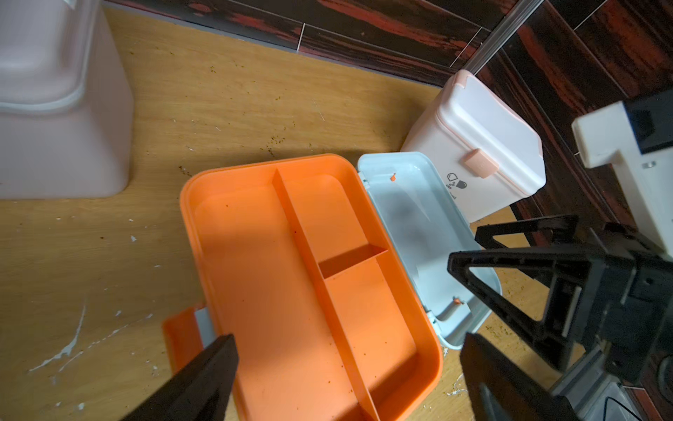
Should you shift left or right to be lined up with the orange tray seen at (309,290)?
Going by the photo, left.

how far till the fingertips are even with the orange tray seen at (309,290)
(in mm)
I'd say 88 mm.

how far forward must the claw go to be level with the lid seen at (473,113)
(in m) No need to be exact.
Estimated 0.33 m.

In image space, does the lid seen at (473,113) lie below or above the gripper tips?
In the image, the lid seen at (473,113) is above the gripper tips.

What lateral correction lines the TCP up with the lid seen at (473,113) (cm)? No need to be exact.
From here, 20 cm to the right.

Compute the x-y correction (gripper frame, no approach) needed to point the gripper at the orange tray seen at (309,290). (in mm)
Move 29 mm to the left and 56 mm down.

